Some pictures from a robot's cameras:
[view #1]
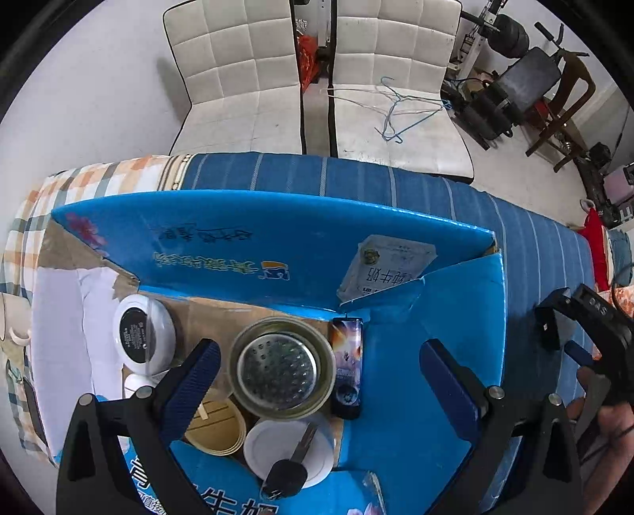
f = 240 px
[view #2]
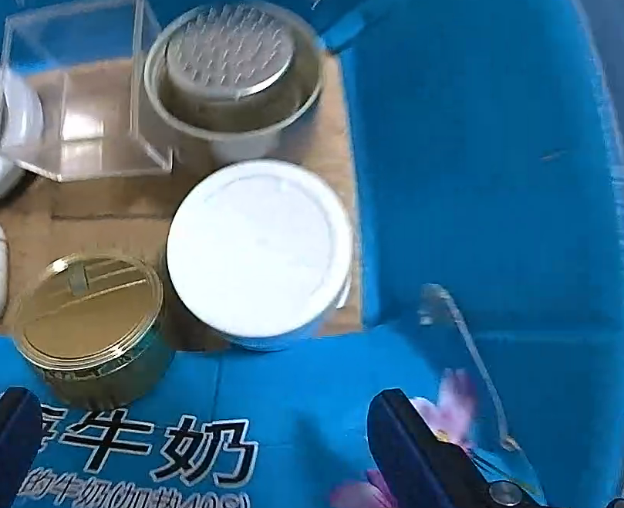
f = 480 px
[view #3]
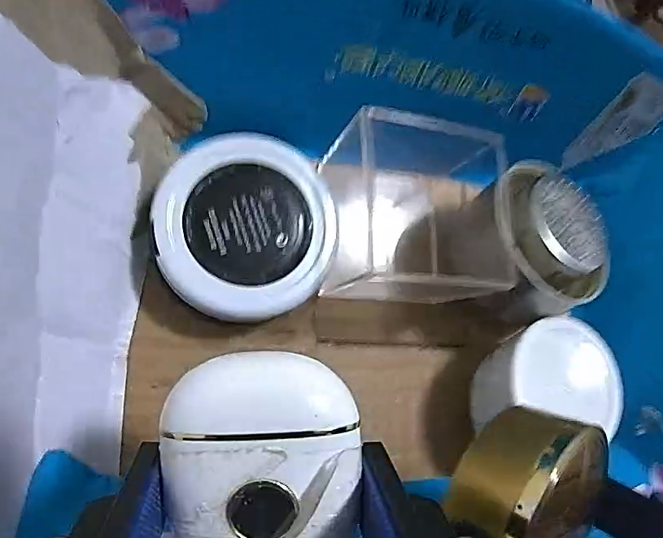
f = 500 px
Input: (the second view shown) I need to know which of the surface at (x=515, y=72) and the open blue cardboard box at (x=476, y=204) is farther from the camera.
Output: the open blue cardboard box at (x=476, y=204)
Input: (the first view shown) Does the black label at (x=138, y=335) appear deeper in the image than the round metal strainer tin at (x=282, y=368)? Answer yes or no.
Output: yes
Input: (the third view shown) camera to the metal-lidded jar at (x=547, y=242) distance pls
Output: roughly 19.7 centimetres
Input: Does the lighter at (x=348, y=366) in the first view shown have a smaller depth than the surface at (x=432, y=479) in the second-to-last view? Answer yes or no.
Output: no
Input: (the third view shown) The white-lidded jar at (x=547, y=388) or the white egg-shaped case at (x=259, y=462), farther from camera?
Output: the white-lidded jar
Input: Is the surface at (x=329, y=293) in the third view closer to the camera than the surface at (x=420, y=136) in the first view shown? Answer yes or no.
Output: yes
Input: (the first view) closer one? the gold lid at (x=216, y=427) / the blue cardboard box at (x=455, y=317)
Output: the blue cardboard box
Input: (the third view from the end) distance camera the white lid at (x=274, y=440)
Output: roughly 14.1 centimetres
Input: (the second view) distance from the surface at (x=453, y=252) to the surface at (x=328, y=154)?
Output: roughly 7.4 centimetres
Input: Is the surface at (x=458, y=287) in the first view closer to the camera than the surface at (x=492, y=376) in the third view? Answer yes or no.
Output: yes
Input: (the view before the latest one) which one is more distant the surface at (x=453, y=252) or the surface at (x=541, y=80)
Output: the surface at (x=453, y=252)
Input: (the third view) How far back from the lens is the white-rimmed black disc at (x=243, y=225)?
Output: roughly 18.9 centimetres
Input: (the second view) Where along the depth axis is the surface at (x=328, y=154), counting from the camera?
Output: roughly 21.6 centimetres
